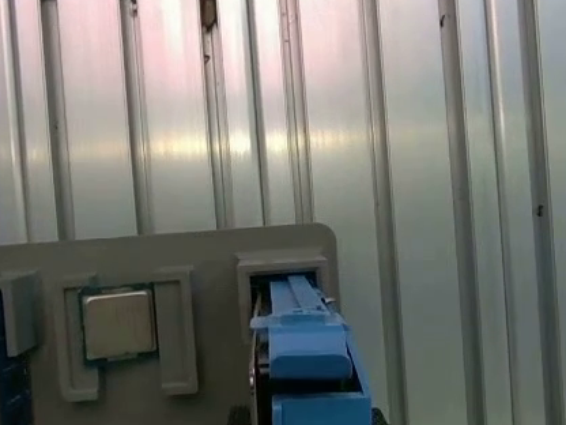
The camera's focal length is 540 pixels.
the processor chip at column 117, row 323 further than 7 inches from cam yes
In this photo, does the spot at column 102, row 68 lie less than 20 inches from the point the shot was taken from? yes
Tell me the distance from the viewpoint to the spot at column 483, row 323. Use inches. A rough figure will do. That's 11 inches.
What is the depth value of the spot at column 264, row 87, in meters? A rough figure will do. 0.27 meters from the camera.
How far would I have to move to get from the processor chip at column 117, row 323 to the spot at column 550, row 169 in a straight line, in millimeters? ~227 millimeters
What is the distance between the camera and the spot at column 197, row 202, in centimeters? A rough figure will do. Close to 27 centimeters.
